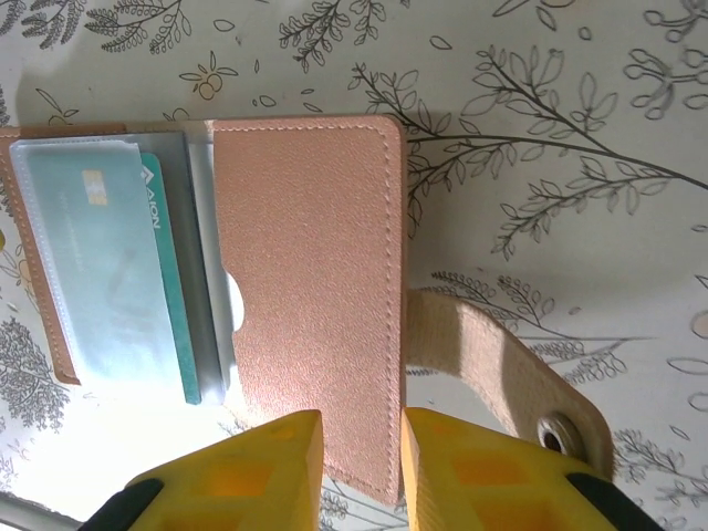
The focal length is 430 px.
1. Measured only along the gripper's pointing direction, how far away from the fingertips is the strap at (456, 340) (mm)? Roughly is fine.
23 millimetres
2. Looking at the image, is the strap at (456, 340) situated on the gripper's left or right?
right
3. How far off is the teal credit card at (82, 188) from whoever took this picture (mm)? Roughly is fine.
135 millimetres
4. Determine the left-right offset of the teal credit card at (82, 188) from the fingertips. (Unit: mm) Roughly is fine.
88 millimetres left
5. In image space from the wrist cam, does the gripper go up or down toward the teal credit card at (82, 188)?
up
